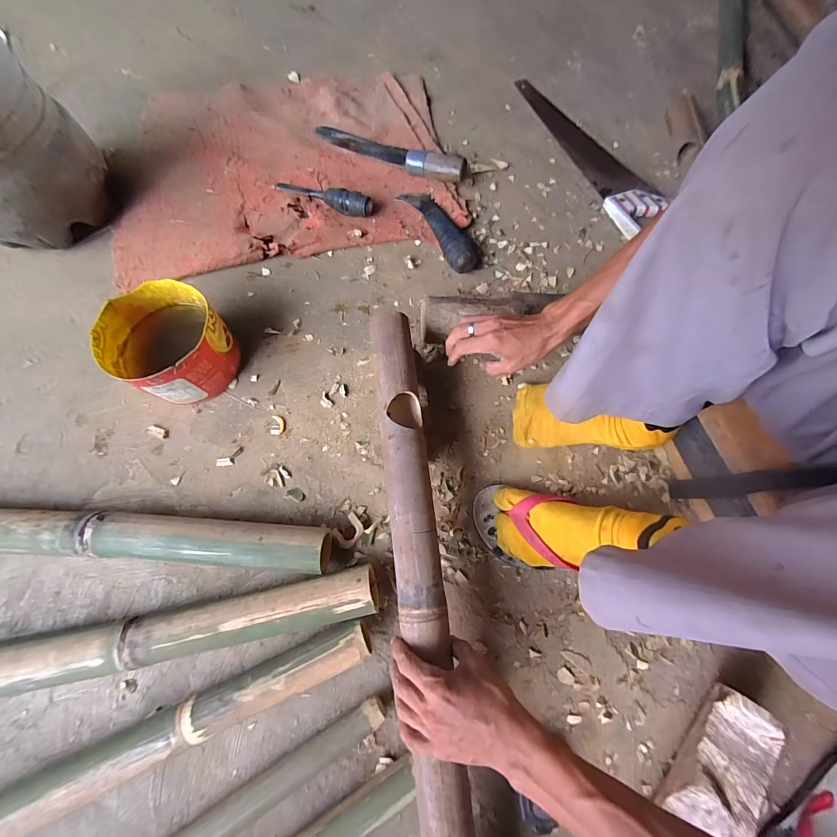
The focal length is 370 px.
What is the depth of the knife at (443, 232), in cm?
64.9
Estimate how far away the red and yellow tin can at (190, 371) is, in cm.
53.7
